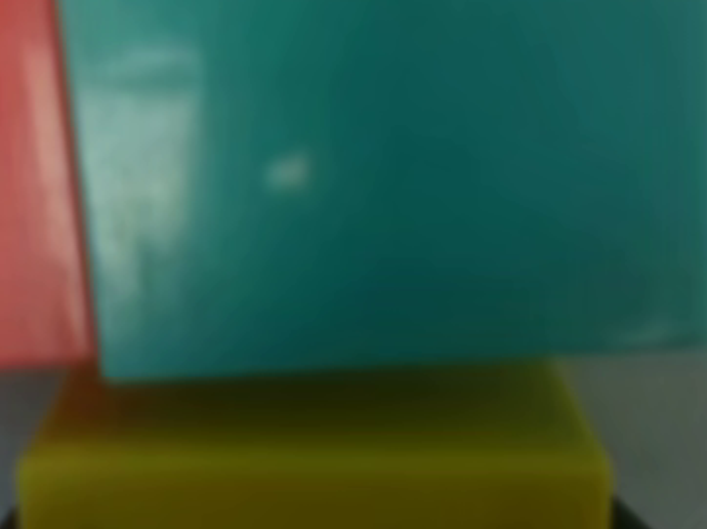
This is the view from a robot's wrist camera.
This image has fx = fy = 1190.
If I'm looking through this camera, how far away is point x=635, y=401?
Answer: The depth is 11.5 centimeters.
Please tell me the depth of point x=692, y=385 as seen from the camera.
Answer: Around 11.4 centimeters.
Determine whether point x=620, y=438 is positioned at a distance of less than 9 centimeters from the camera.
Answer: no
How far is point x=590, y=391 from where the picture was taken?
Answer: Depth: 11.4 centimeters.
